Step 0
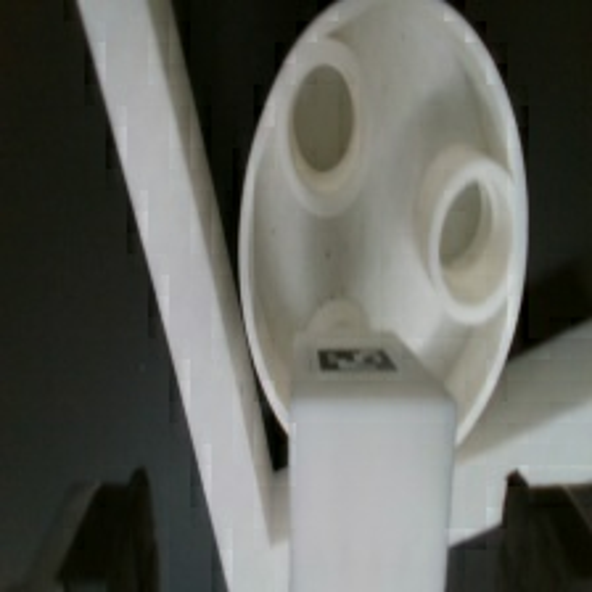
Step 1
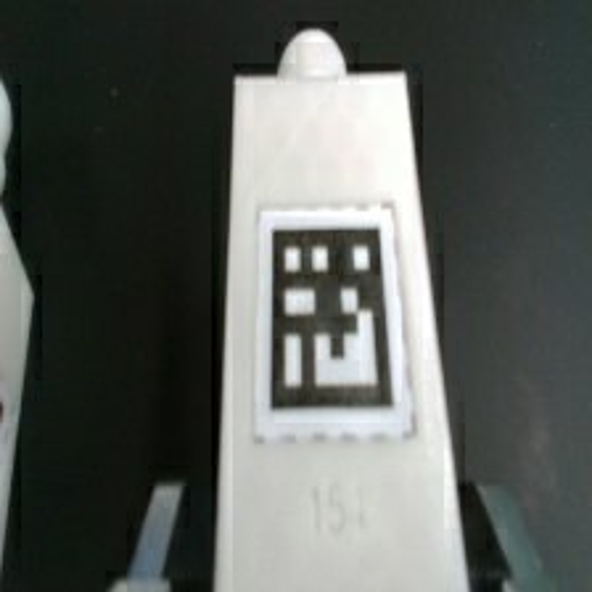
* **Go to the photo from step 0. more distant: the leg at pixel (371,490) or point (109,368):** point (109,368)
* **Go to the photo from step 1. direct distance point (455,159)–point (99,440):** 10.4 centimetres
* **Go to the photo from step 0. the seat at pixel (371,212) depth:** 16.5 centimetres
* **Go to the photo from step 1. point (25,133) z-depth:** 12.3 centimetres
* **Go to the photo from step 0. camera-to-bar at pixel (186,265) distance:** 14.5 centimetres
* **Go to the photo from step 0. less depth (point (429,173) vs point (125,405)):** point (429,173)
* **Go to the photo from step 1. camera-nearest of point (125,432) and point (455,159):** point (125,432)
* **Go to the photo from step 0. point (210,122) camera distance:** 16.4 centimetres
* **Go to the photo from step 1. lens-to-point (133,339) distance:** 10.4 centimetres
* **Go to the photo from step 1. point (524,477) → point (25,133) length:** 14.4 centimetres
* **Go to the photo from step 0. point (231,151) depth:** 16.7 centimetres
